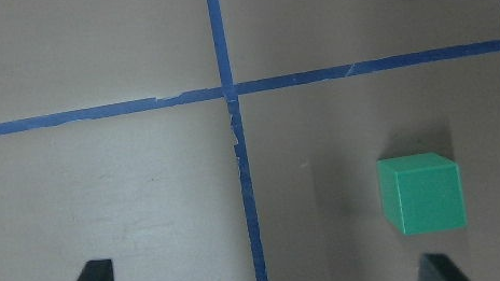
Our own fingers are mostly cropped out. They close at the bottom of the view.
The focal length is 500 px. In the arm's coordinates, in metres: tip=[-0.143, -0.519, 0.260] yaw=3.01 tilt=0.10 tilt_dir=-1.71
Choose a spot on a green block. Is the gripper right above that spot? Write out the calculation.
Green block: at (420, 186)
Spot straight below the gripper: (241, 154)
Gap right in the image ≈ 0.132 m
Gap up in the image ≈ -0.020 m
Image right, in the arm's axes = (cos(yaw), sin(yaw)) = (cos(3.01), sin(3.01)) = (-0.991, 0.131)
Image up, in the arm's axes = (-sin(yaw), cos(yaw)) = (-0.131, -0.991)
Move = gap right × image right + gap up × image up = 0.132 × (-0.991, 0.131) + (-0.020) × (-0.131, -0.991) = (-0.128, 0.037) m
Target = tip + move = (-0.143, -0.519) + (-0.128, 0.037) = (-0.271, -0.482) m
Length of the move = √((-0.128)² + 0.037²) = 0.133 m
Lined up (within 0.02 m)? 0.133 ≥ 0.02, so no
